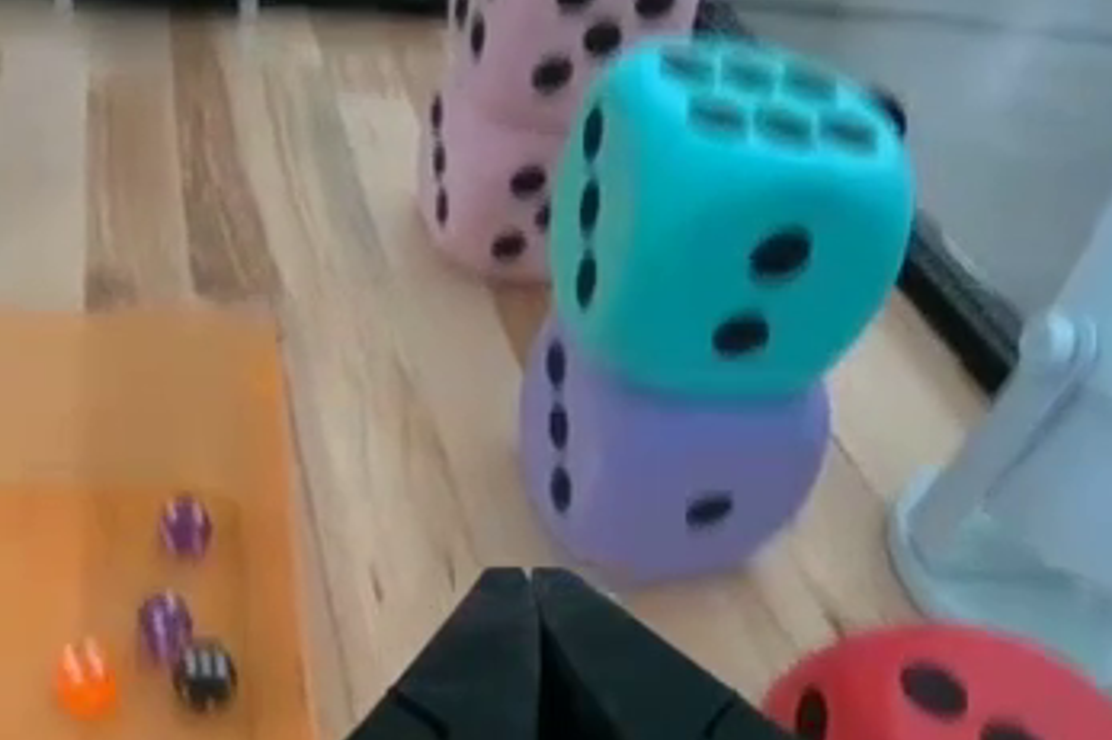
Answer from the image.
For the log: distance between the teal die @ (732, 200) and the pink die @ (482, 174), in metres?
roughly 0.196 m

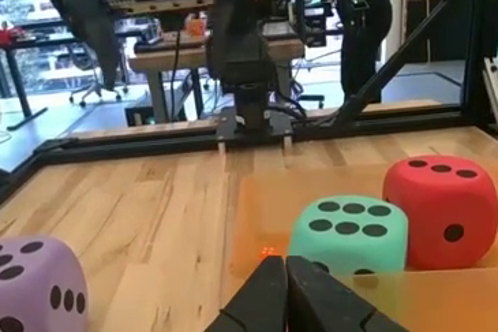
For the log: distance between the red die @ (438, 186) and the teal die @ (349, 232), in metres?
roughly 0.103 m

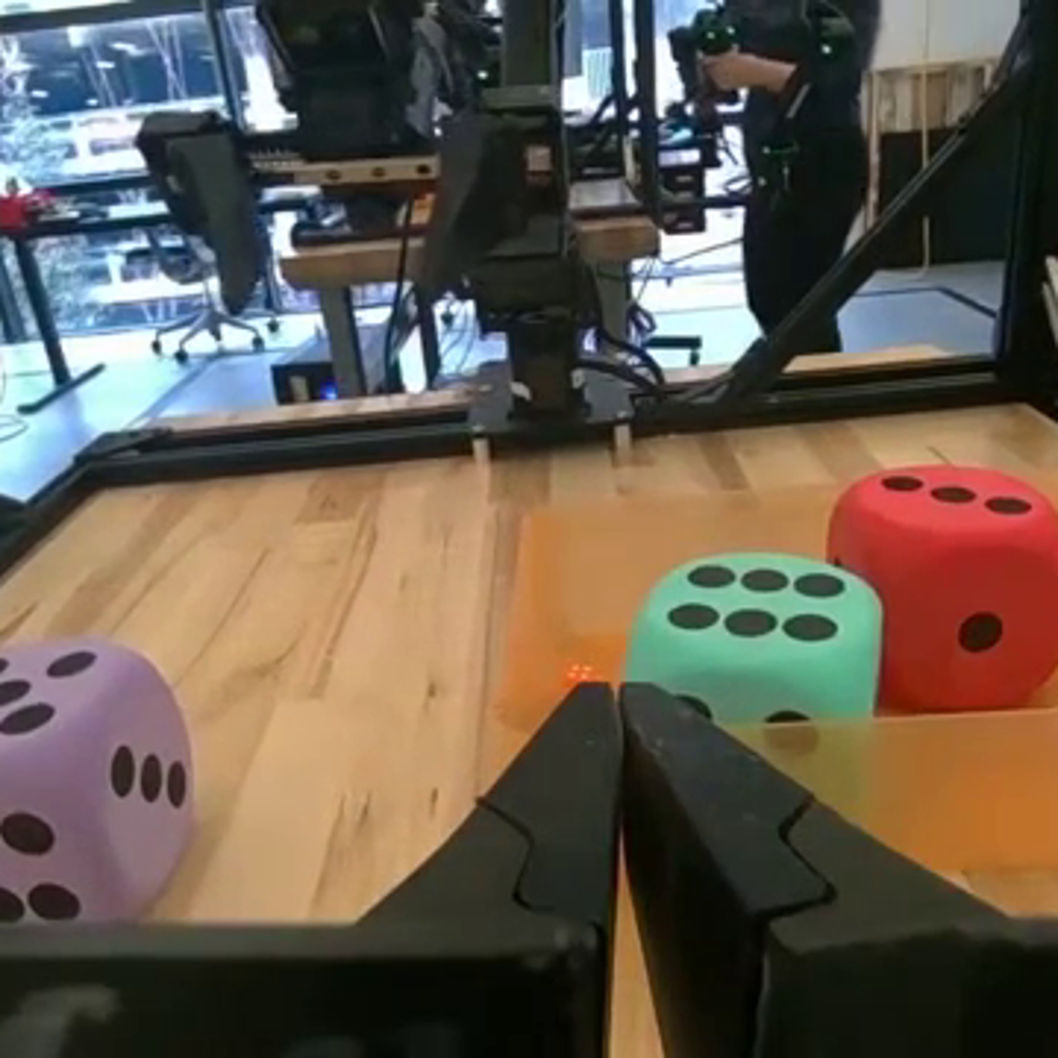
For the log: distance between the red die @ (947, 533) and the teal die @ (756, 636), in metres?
roughly 0.105 m

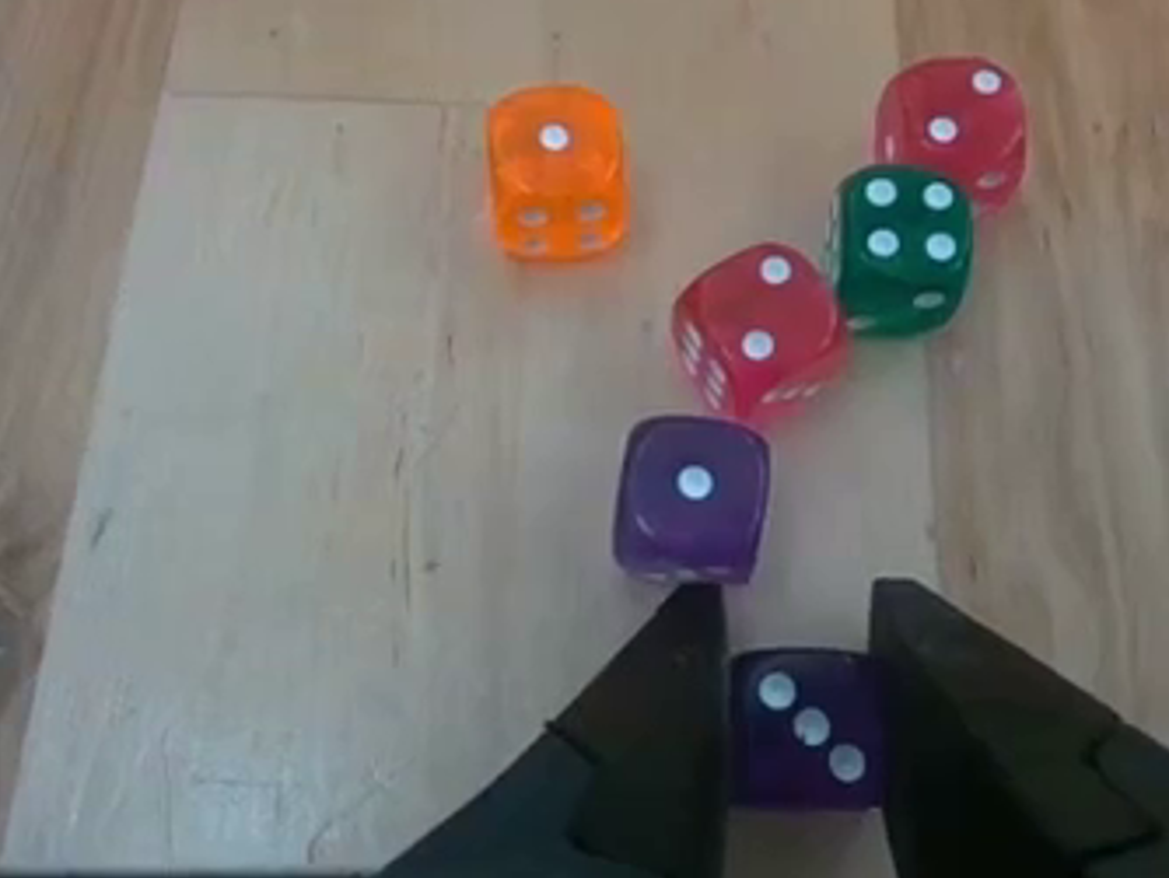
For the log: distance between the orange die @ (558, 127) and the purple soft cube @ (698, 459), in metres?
roughly 0.038 m

